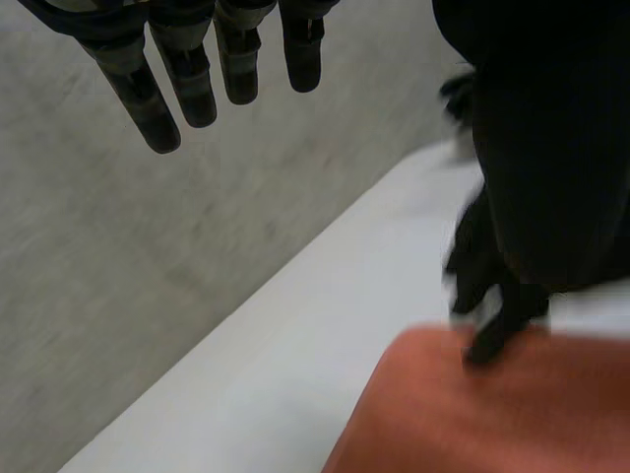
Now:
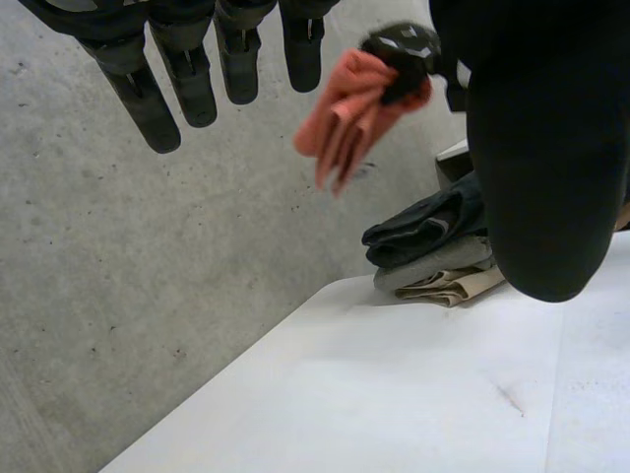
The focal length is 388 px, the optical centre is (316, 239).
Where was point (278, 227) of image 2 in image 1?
[348, 101]
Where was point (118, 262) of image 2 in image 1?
[202, 148]
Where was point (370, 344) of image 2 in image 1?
[453, 200]
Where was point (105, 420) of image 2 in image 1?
[217, 285]
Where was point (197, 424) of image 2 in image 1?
[294, 284]
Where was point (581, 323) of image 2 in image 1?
out of view
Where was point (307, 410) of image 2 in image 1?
[393, 261]
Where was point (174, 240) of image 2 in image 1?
[249, 123]
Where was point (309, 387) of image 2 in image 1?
[393, 243]
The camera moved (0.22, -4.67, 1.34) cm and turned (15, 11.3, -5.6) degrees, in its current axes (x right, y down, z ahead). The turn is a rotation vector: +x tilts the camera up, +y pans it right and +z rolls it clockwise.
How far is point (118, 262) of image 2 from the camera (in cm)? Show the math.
Same point in image 1: (202, 148)
Lens distortion: small
With the camera's turn undone = (202, 148) rotated by (-15, -11.3, 5.6) degrees = (123, 233)
Disparity in y = 233 - 262 = -29 px
Pixels from centre = 233 - 239 = -6 px
Depth = (focal length * move down - pixels from centre * move ahead) / disparity = (388 * (-4.67) - (-6) * 1.34) / (-29) = (-1811.96 - (-8.04)) / (-29) = -1803.92 / (-29) = 62.2 cm
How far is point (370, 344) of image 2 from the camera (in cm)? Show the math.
Same point in image 1: (453, 200)
Lens distortion: small
With the camera's turn undone = (453, 200) rotated by (-15, -11.3, 5.6) degrees = (370, 311)
Disparity in y = 311 - 344 = -33 px
Pixels from centre = 311 - 239 = 72 px
Depth = (focal length * move down - pixels from centre * move ahead) / disparity = (388 * (-4.67) - 72 * 1.34) / (-33) = (-1811.96 - 96.48) / (-33) = -1908.44 / (-33) = 57.8 cm
